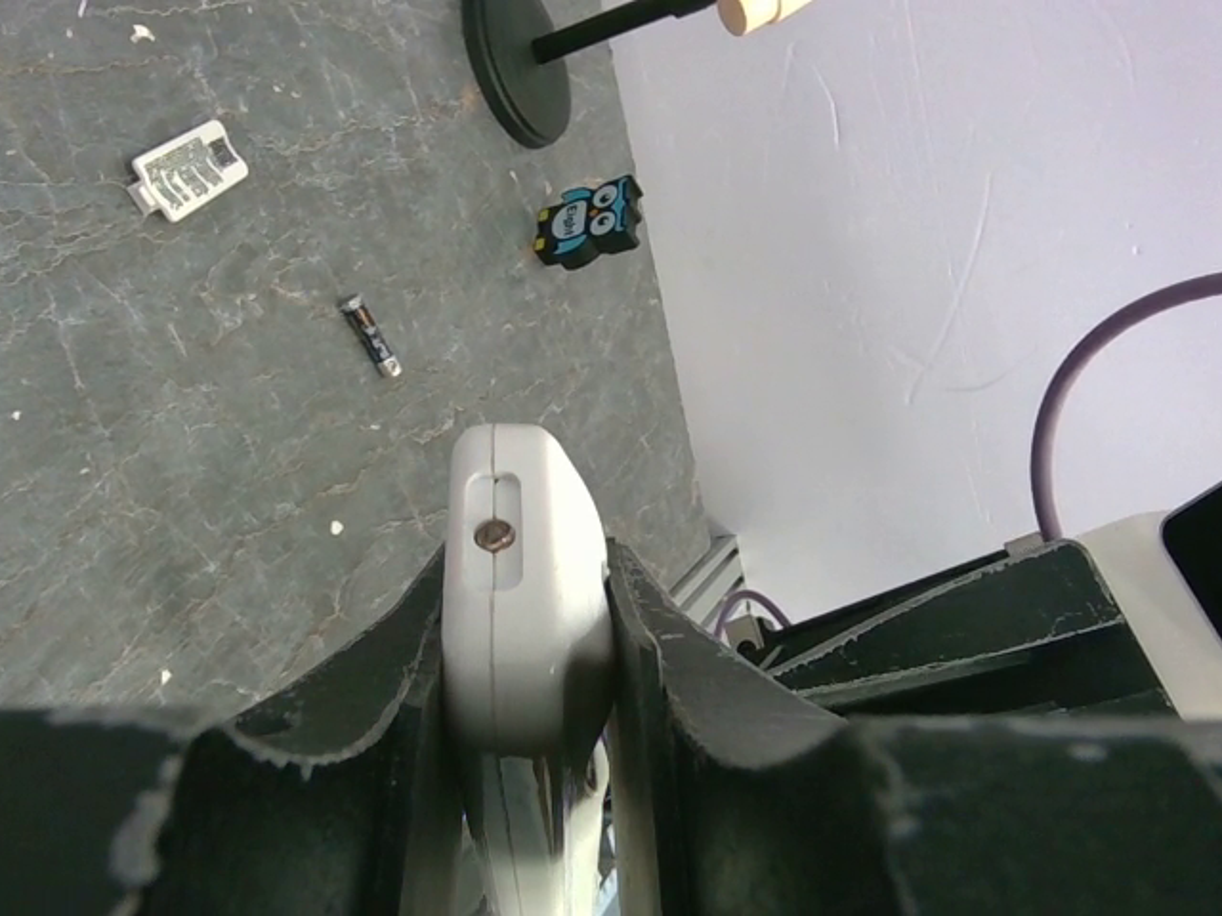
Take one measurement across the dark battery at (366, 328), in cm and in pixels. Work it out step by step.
True size: about 4.2 cm
Edges: (347, 298), (396, 375)
Size in pixels = sqrt((396 - 347)^2 + (375 - 298)^2) = 91 px
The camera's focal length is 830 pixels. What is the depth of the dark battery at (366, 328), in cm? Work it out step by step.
Depth = focal length * true size / size in pixels = 830 * 4.2 / 91 = 38.3 cm
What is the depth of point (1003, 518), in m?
0.721
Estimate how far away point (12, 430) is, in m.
0.244
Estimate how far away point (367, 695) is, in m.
0.083
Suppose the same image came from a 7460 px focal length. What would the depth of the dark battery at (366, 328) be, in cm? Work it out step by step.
Depth = focal length * true size / size in pixels = 7460 * 4.2 / 91 = 344.3 cm
